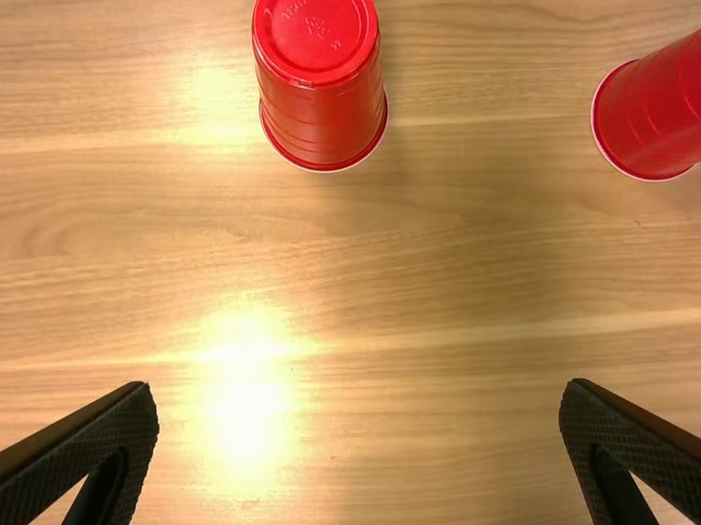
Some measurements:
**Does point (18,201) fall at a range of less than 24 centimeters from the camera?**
No.

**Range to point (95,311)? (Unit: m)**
0.311 meters.

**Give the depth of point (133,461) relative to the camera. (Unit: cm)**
7.3 centimeters or so.

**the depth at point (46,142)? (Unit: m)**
Around 0.310 meters.

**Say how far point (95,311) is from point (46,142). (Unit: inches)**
Roughly 5.1 inches in a straight line.

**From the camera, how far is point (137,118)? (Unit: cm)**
31.3 centimeters.

